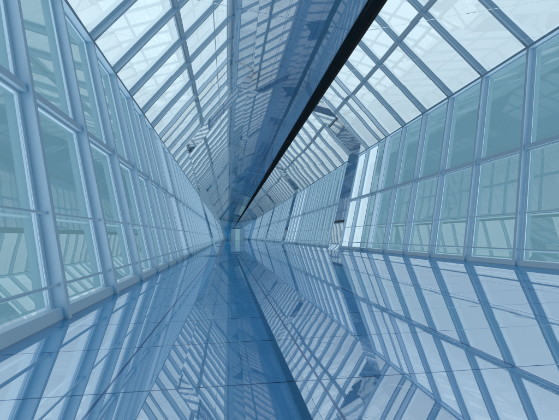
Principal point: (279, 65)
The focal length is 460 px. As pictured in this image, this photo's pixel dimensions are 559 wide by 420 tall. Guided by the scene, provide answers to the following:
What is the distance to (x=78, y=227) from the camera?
67.0ft

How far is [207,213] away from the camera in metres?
36.4

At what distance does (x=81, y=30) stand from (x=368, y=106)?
295 inches

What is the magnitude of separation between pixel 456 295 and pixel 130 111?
10.1 m

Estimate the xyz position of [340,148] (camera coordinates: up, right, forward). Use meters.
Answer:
(-3.54, 2.61, 19.83)

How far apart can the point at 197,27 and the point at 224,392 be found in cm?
629

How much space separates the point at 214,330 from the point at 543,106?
42.2m

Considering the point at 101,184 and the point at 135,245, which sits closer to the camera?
the point at 135,245

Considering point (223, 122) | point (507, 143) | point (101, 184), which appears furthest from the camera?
point (507, 143)

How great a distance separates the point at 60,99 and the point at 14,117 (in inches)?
144

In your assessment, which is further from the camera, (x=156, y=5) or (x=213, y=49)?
(x=213, y=49)

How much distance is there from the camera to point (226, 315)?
13.6 feet

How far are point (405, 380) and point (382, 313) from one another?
198 cm

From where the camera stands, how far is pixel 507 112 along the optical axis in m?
38.0

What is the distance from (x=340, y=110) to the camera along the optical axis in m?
12.3

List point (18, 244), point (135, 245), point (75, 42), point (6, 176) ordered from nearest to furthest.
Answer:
point (135, 245)
point (18, 244)
point (6, 176)
point (75, 42)

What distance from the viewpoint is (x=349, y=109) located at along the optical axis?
12400 millimetres

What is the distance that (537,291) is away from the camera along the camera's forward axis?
5.06 m

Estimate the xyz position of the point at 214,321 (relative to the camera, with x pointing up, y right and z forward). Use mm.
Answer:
(-2132, -544, 3854)

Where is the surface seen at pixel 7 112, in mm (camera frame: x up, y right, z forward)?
(-3002, -17301, 29443)

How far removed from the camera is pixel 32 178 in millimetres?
4616

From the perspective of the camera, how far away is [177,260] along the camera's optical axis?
1360cm

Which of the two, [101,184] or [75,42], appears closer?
[101,184]
